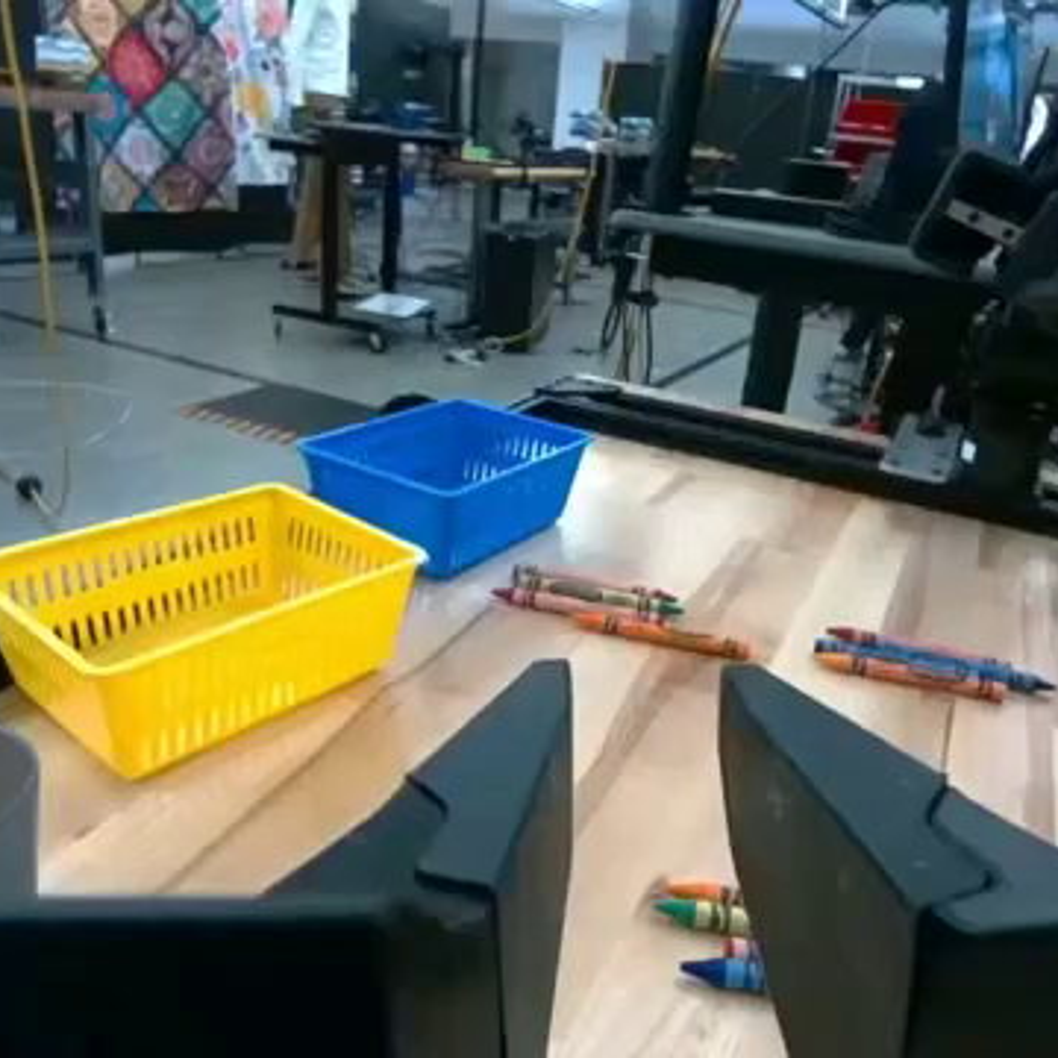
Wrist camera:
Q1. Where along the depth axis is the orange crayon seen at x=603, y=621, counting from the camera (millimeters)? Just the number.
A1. 488

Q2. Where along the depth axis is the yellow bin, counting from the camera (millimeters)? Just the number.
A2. 347

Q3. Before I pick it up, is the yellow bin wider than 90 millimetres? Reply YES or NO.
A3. YES

